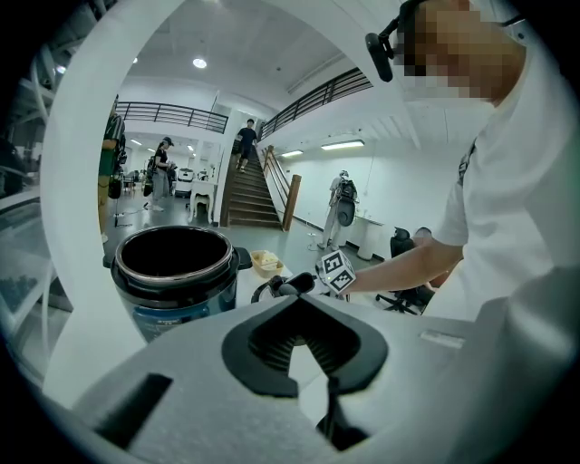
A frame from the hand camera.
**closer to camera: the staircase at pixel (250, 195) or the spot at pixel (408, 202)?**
the spot at pixel (408, 202)

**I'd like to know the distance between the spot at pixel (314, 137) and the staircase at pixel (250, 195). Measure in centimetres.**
239.7 cm

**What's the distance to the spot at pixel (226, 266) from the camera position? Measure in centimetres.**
22.2 cm

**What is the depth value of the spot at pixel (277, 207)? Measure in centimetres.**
376.4 cm

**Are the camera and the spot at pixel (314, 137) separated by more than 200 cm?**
yes

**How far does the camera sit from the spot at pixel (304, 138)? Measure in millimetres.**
3557 mm

